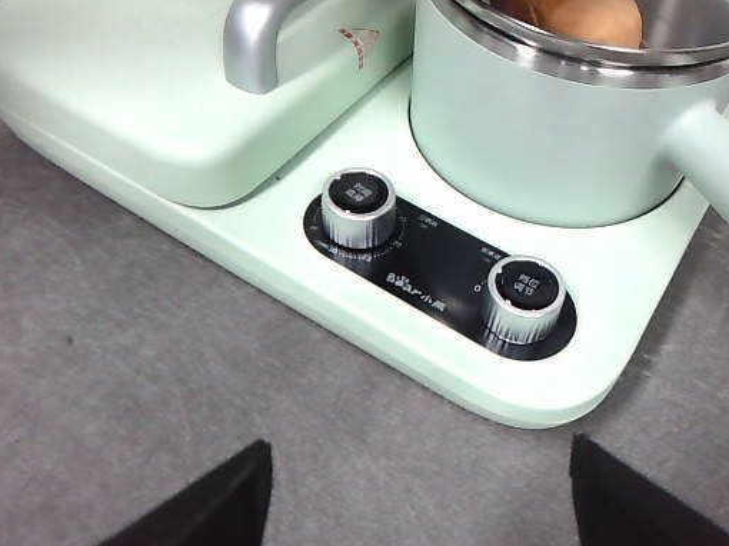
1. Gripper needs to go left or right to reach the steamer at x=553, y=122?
Right
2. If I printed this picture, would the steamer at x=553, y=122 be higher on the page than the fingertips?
Yes
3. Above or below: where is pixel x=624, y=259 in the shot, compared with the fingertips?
Above
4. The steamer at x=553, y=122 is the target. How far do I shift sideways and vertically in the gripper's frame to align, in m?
0.054 m to the right, 0.046 m up
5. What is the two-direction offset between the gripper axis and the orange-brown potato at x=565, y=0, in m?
0.064 m to the right, 0.094 m up
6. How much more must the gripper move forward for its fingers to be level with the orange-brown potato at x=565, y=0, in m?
0.212 m
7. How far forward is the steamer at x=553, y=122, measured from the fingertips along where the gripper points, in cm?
16.9 cm
